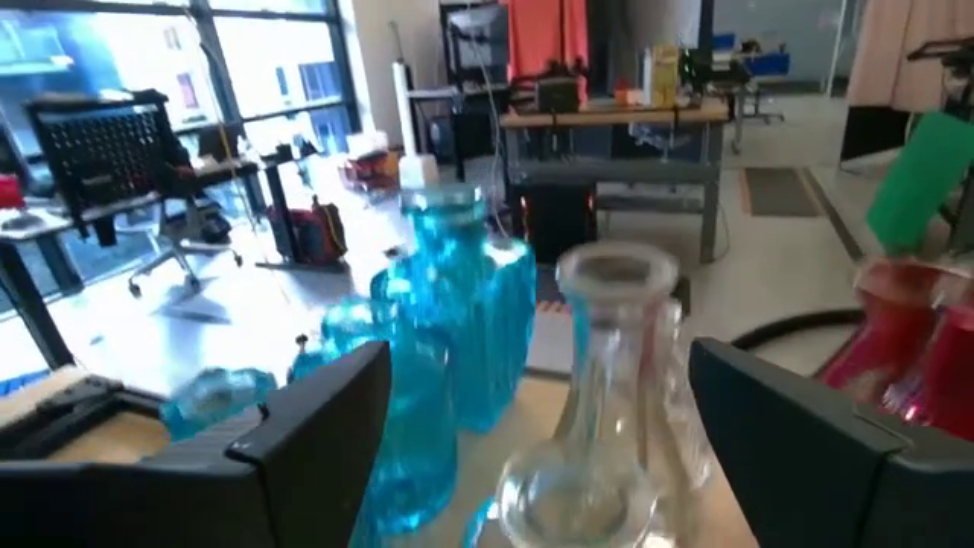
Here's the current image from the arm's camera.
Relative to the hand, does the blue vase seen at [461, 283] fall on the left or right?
Left
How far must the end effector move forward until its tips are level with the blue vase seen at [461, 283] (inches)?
4.5 inches
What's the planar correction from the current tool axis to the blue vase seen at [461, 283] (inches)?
Left: 1.1 inches, down: 1.1 inches
